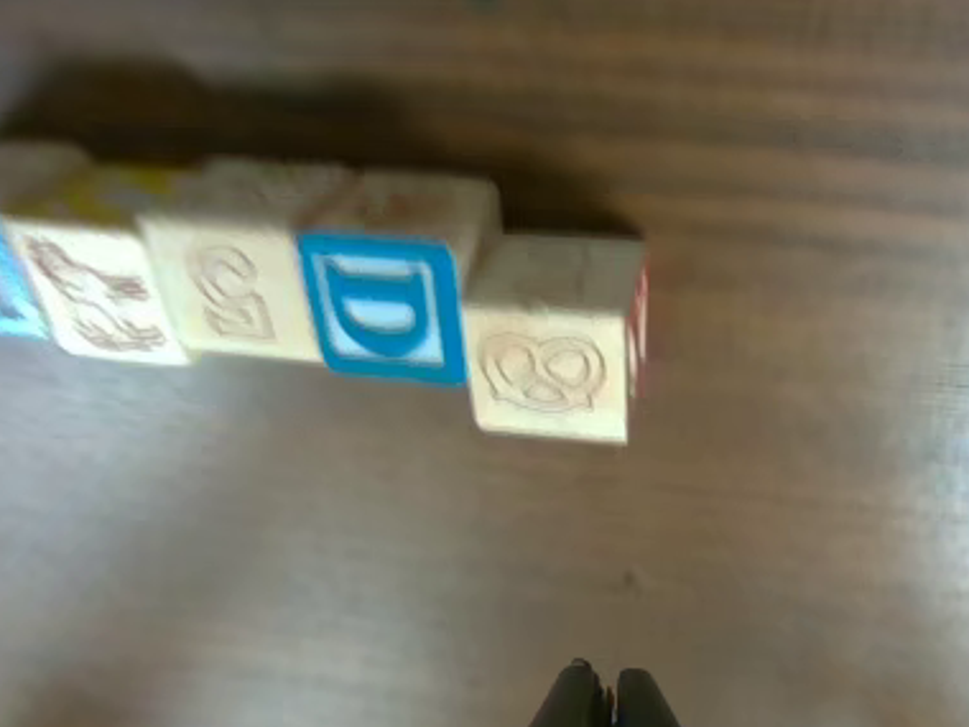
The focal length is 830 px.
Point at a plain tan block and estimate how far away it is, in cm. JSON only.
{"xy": [220, 233], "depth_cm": 14.8}
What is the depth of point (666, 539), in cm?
21.7
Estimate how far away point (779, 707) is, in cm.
25.2
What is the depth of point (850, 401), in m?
0.182
